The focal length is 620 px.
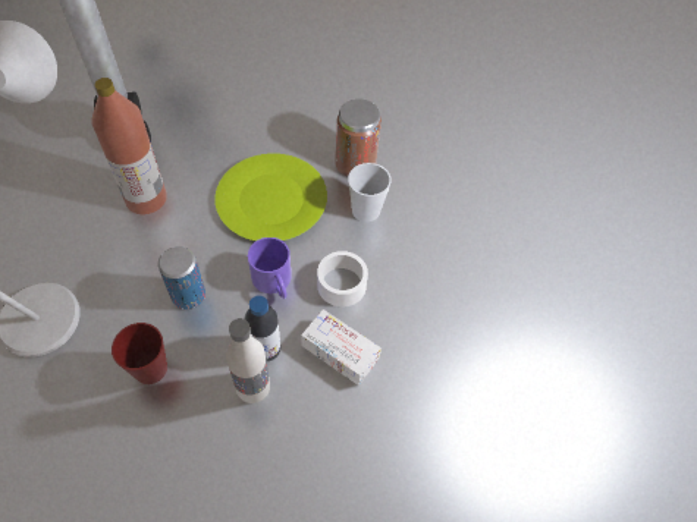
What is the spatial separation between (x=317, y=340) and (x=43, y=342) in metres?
0.49

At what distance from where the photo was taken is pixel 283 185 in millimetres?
1303

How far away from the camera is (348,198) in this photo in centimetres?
129.7

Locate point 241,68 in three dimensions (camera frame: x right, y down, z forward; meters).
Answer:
(-0.261, -0.471, 1.499)

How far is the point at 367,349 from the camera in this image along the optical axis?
106.7 centimetres

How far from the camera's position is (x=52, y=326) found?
108.9cm

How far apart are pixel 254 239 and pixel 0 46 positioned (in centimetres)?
54.7

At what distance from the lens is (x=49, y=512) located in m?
0.94

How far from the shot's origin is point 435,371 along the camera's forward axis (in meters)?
1.10

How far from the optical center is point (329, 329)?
42.68 inches

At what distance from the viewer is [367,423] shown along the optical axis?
3.429 ft

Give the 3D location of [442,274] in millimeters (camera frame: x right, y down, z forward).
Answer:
(179, 27, 1208)

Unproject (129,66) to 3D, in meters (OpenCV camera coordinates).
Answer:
(-0.538, -0.479, 1.488)

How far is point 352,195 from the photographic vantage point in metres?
1.21
